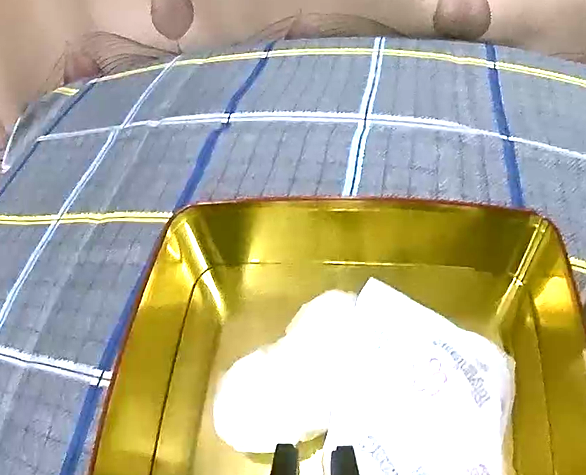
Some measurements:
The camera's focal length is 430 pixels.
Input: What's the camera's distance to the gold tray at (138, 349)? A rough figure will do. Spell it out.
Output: One hundred sixty millimetres
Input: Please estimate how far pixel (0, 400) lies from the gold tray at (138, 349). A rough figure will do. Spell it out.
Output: One hundred twenty-four millimetres
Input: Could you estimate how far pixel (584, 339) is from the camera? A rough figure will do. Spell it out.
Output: One hundred twenty-eight millimetres
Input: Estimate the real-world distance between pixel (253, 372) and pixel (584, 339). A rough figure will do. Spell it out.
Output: One hundred twenty-five millimetres
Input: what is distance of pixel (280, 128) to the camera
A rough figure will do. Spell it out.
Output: Three hundred nine millimetres
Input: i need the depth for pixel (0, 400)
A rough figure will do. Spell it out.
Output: One hundred ninety-six millimetres
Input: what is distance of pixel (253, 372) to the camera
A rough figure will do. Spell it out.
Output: One hundred fifty-two millimetres
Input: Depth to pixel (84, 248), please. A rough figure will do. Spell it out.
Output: Two hundred sixty-three millimetres
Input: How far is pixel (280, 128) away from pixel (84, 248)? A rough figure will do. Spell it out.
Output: One hundred fifty-nine millimetres
